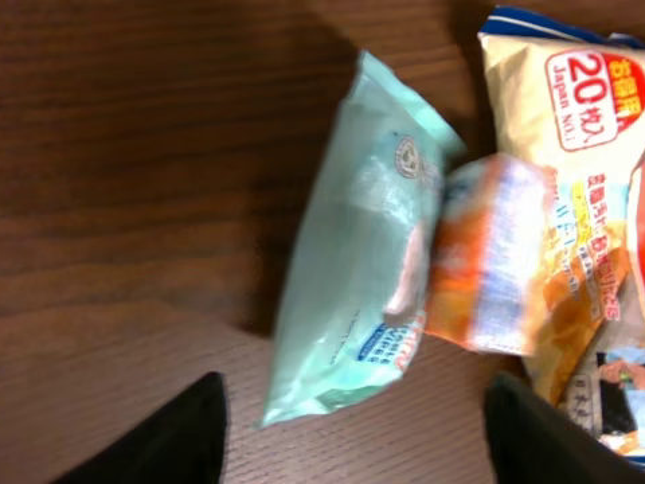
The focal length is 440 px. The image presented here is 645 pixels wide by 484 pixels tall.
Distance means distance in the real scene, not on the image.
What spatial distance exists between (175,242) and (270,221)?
39mm

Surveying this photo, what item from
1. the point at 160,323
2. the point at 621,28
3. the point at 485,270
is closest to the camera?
the point at 485,270

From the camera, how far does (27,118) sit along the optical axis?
16.6 cm

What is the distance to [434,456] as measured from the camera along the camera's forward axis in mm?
206

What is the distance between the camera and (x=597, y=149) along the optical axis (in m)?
0.163

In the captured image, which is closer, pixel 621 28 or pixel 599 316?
pixel 599 316

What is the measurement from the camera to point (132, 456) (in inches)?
2.55

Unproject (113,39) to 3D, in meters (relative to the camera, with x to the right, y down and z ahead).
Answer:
(-0.080, -0.078, 0.173)

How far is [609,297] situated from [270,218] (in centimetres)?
14.9

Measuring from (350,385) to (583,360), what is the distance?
0.325ft

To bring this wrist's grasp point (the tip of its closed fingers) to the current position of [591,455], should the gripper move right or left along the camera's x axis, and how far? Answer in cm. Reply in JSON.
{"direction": "right", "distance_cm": 3.3}

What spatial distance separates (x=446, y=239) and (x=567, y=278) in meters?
0.068

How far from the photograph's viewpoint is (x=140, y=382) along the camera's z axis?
0.174m

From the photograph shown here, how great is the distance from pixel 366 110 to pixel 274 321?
93 mm

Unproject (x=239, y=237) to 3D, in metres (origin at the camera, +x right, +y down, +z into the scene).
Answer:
(-0.034, -0.002, 0.183)

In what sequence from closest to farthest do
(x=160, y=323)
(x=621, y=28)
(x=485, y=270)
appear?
(x=485, y=270) < (x=160, y=323) < (x=621, y=28)

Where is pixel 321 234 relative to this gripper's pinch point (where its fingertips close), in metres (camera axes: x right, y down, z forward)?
(-0.006, -0.036, 0.057)

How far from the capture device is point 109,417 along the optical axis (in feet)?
0.561

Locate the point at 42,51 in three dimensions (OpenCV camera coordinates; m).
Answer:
(-0.103, -0.070, 0.167)

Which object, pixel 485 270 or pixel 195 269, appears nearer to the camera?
pixel 485 270

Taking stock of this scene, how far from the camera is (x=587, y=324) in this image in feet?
0.581

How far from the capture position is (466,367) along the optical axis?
0.689 ft

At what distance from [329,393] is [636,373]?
0.403 ft

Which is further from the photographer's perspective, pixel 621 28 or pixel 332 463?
pixel 621 28

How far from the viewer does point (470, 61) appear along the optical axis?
8.29 inches

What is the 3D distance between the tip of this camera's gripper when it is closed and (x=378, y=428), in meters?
0.118

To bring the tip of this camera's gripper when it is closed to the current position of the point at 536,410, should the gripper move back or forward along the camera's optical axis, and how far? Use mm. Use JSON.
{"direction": "back", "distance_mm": 23}
